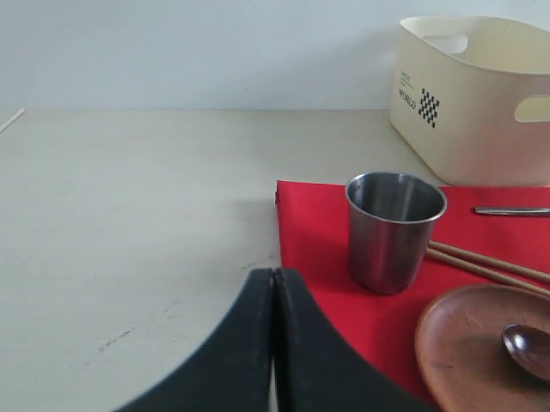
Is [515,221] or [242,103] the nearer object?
[515,221]

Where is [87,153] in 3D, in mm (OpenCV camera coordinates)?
(-239, -43, 548)

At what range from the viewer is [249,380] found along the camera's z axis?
66 mm

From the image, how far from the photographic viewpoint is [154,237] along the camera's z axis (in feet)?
1.337

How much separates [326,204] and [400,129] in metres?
0.224

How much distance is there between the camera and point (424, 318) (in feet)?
0.985

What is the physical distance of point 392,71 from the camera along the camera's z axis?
2.103 feet

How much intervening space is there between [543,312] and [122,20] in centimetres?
58.5

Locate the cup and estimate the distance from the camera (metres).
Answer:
(394,227), 0.301 metres

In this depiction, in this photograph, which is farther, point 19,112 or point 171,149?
point 19,112

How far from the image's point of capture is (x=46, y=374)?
0.947 ft

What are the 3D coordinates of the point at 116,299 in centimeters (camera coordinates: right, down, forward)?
(-12.6, 9.1, 34.3)

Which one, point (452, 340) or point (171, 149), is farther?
point (171, 149)

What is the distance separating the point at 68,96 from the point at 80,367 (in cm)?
47.4

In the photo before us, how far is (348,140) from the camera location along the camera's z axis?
1.901 ft

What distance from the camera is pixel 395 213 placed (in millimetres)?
358

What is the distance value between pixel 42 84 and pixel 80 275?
0.394m

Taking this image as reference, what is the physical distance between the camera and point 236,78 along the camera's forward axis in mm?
638
